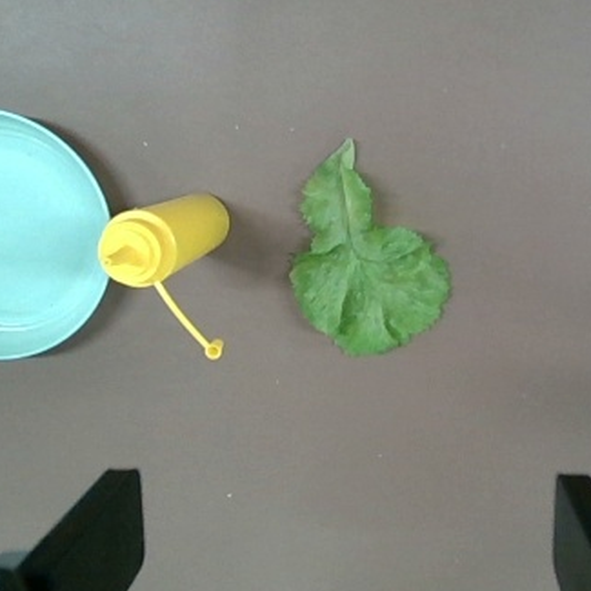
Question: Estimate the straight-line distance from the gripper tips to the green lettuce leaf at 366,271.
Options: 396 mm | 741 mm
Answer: 396 mm

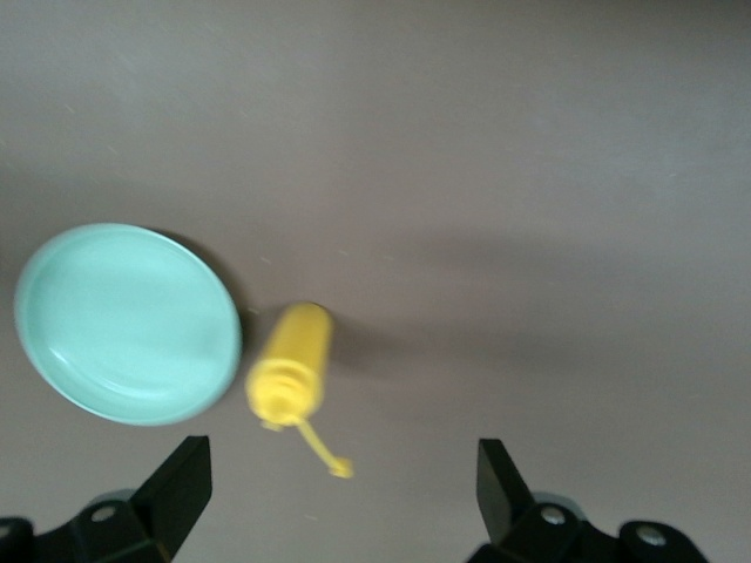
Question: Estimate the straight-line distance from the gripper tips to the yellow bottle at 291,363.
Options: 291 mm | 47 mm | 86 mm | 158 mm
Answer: 158 mm

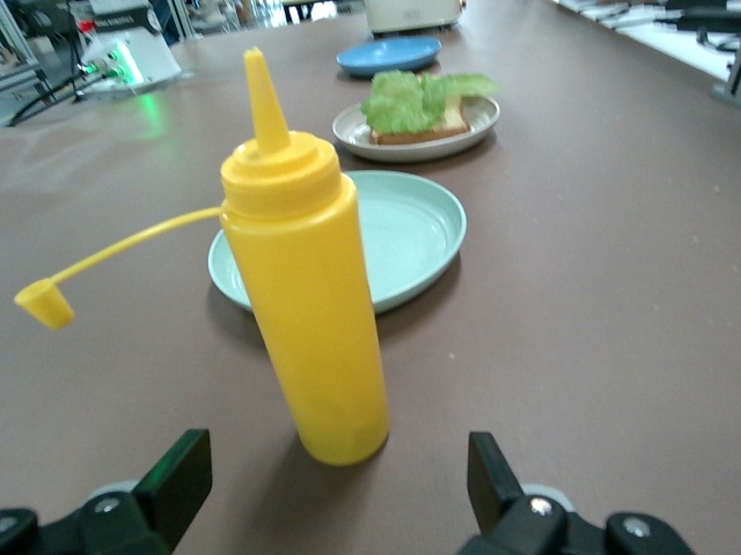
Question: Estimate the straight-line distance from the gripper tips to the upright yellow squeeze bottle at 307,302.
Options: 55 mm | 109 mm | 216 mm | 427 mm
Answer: 55 mm

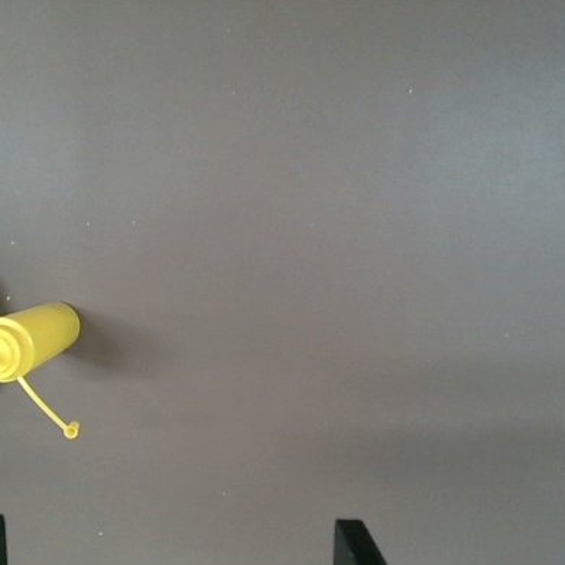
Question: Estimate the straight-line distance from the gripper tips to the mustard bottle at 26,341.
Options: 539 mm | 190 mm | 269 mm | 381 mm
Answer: 269 mm

